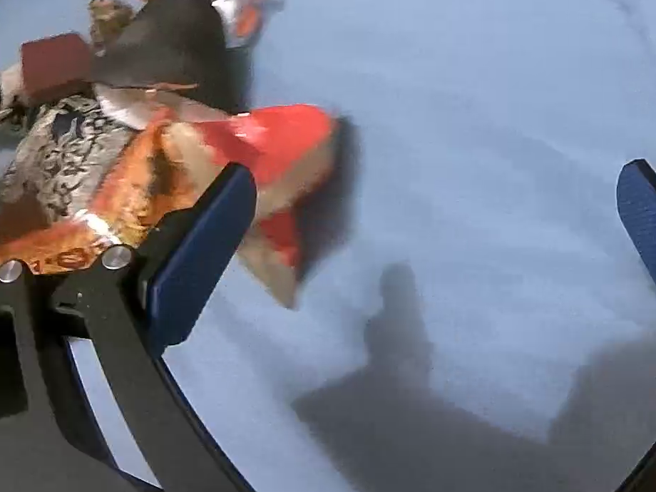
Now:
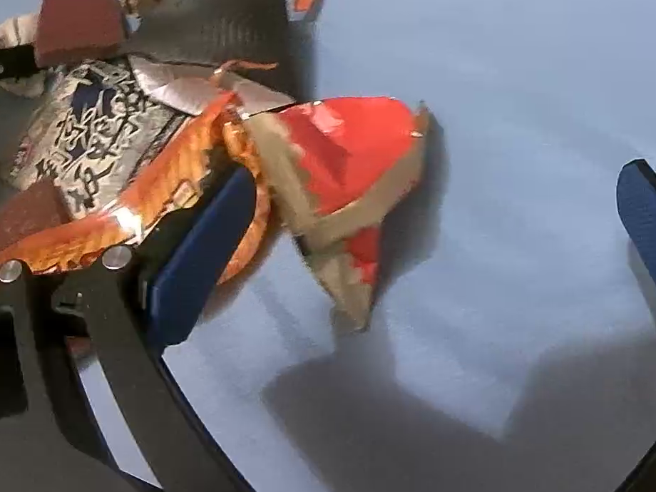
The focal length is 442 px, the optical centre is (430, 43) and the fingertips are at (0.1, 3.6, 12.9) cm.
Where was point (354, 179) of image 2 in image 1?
[259, 171]
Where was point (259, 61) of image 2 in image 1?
[183, 82]
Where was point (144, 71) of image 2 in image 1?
[107, 98]
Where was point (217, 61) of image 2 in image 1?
[153, 83]
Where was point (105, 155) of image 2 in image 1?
[77, 171]
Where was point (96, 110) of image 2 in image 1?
[70, 135]
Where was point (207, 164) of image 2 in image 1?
[153, 170]
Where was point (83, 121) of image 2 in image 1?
[60, 144]
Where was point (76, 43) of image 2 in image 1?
[53, 79]
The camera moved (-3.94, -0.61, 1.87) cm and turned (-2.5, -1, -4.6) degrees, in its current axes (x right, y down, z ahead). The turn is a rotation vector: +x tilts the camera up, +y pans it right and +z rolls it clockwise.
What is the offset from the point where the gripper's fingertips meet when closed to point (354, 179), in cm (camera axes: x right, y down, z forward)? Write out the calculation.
In image 1: (259, 171)
Lens distortion: too large to triangulate
Estimated depth ≈ 12.9 cm
Right of the camera ≈ -2.3 cm
Down from the camera ≈ 4.1 cm
Offset = (right, down, depth) - fingertips = (-2.3, 4.1, 12.9) - (0.1, 3.6, 12.9) = (-2.4, 0.5, 0.0) cm
If I closed now, would that point be between the fingertips? maybe
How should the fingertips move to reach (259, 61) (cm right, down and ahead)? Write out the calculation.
In image 1: (183, 82)
Lens distortion: too large to triangulate
Estimated depth ≈ 18.1 cm
Right of the camera ≈ -7.4 cm
Down from the camera ≈ 0.8 cm
Offset = (right, down, depth) - fingertips = (-7.4, 0.8, 18.1) - (0.1, 3.6, 12.9) = (-7.5, -2.8, 5.2) cm
If I closed now, would that point be between the fingertips? no
